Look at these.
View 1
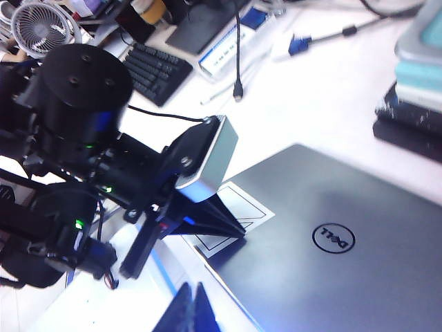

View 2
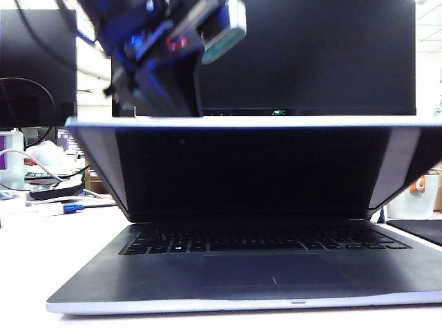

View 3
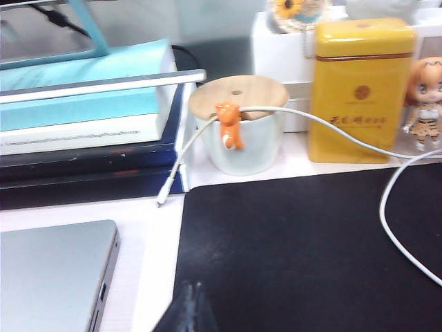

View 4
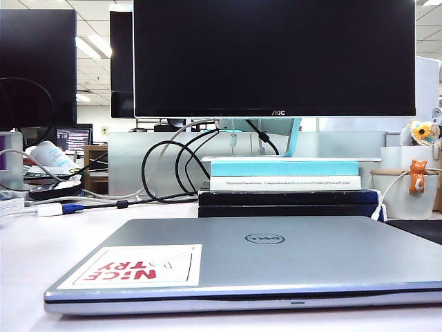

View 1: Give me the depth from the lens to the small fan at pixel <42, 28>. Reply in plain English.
Around 111.4 cm.

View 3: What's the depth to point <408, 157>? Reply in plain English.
The depth is 33.2 cm.

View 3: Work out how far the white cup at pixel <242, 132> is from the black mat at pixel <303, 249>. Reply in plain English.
Around 12.0 cm.

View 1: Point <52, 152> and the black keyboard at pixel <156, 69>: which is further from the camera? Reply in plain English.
I think the black keyboard at pixel <156, 69>.

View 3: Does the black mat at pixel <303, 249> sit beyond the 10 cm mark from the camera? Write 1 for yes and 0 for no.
1

